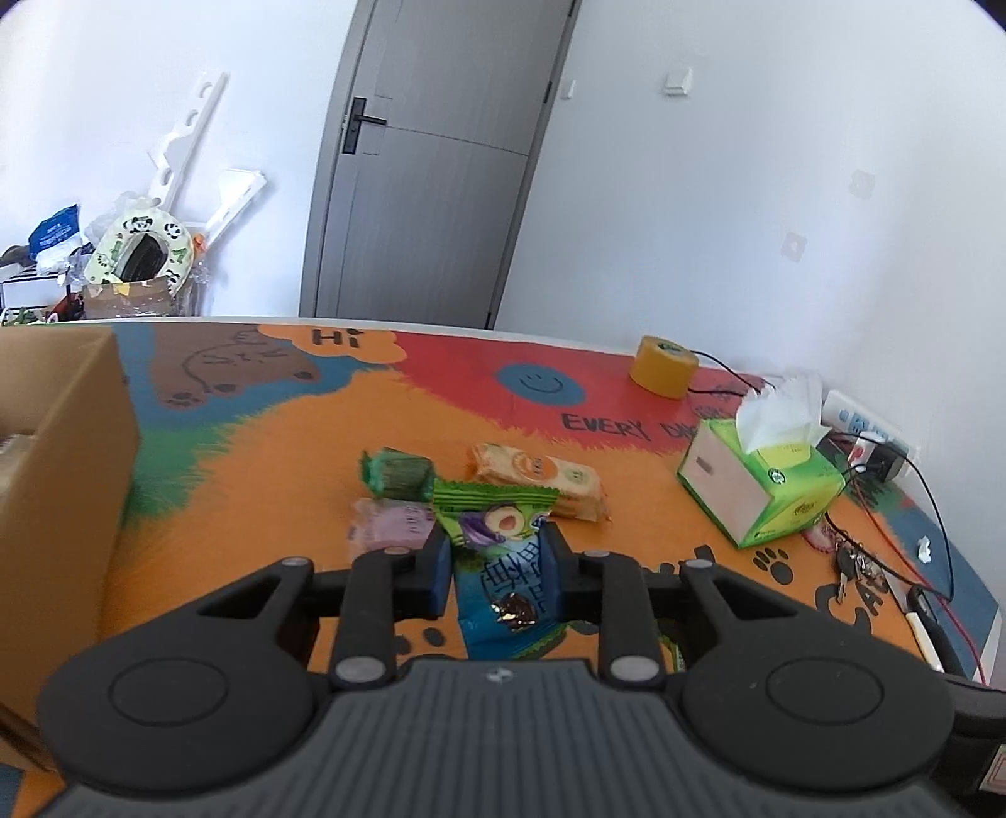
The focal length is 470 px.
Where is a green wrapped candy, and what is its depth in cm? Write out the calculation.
Location: (397, 472)
Edges: (360, 471), (436, 478)
Size in the image = sqrt((436 - 360)^2 + (478 - 471)^2) = 76 px
True size: about 4.3 cm
Distance = focal length * true size / size in the image = 470 * 4.3 / 76 = 26.6 cm
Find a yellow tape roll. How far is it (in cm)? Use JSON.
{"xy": [664, 374], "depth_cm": 52.6}
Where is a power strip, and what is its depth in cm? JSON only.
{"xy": [871, 427], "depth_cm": 53.4}
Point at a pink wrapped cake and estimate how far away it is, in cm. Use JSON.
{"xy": [393, 526], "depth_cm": 22.9}
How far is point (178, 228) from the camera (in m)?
1.140
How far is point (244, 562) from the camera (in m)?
0.209
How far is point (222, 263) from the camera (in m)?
1.526
